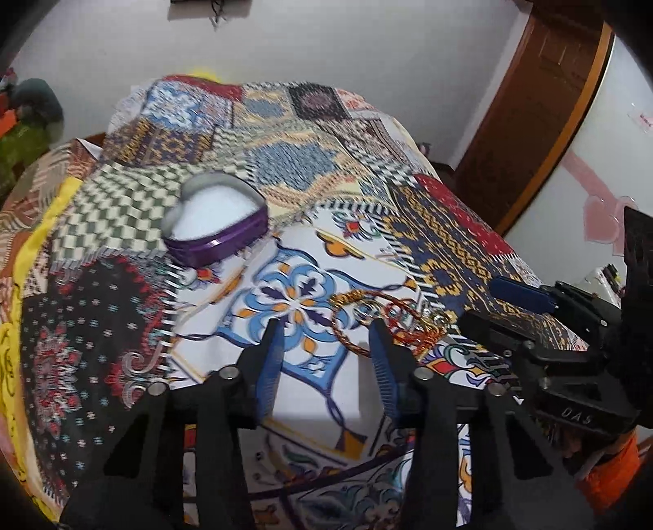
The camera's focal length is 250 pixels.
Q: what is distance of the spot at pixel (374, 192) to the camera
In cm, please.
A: 28.9
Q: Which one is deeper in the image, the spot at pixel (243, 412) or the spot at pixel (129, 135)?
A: spot at pixel (129, 135)
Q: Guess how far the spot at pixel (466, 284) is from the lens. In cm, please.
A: 21.7
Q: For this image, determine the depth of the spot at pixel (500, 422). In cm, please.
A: 4.9
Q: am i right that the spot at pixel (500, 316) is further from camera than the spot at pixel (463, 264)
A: No
